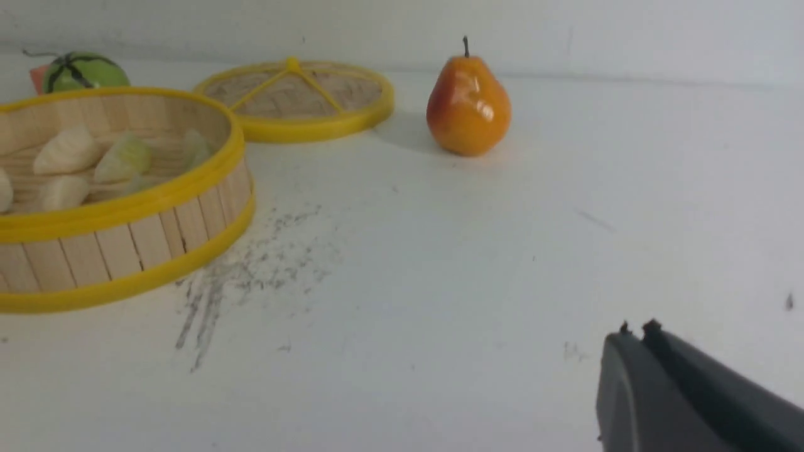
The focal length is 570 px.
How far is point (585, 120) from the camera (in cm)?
61.7
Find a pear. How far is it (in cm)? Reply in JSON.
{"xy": [468, 104], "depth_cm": 48.4}
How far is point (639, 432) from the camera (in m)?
0.08
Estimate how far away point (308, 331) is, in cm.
33.5
